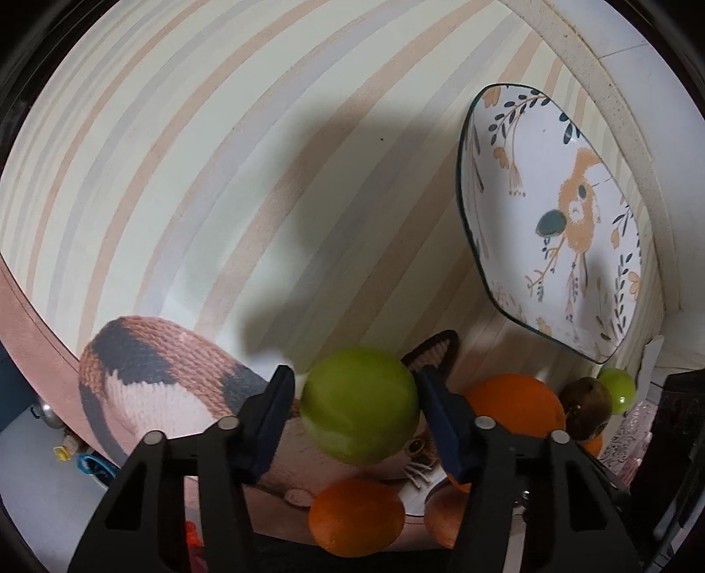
What's the distance between pixel (296, 76) and pixel (491, 320)?
[1] 10.4 inches [2] 20.8 inches [3] 7.3 inches [4] 14.7 inches
Answer: [3]
What's the distance between pixel (213, 406) and pixel (410, 431)?
[1] 2.3 inches [2] 4.3 inches
Answer: [2]
What's the distance between pixel (432, 120) and pixel (177, 269)?
[1] 24.4 inches [2] 6.3 inches [3] 9.9 inches [4] 15.6 inches
Answer: [2]
Can you tell if pixel (491, 320) is more than 10 inches away from the camera?
[1] No [2] Yes
Answer: [1]
